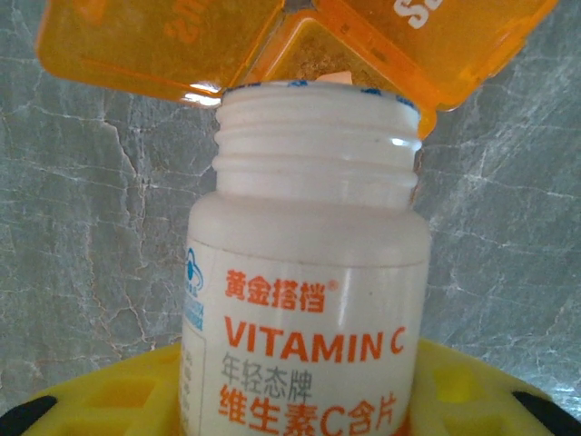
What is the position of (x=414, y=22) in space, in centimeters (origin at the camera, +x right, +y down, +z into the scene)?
(2.4, -3.7, 6.6)

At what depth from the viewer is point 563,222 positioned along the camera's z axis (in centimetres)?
10.5

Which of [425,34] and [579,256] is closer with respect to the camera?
[425,34]

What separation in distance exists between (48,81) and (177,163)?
0.045 m

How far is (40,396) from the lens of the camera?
0.202 ft

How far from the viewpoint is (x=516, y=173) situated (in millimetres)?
101

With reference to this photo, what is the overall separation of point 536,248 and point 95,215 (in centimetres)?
14.9

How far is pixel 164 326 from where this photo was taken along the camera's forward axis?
150mm

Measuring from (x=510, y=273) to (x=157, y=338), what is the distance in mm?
139

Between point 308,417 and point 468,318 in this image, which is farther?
point 468,318

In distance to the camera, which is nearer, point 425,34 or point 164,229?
point 425,34

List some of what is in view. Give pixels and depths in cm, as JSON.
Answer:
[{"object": "white bottle", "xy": [308, 272], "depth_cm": 5.1}]

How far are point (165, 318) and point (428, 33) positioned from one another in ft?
0.444

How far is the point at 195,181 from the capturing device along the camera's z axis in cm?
11.6

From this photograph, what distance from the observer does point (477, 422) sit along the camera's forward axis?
57mm

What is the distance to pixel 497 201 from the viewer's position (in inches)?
4.15

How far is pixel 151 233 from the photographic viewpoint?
129 mm

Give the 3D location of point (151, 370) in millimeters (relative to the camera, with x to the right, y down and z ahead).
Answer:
(-27, 30, 70)
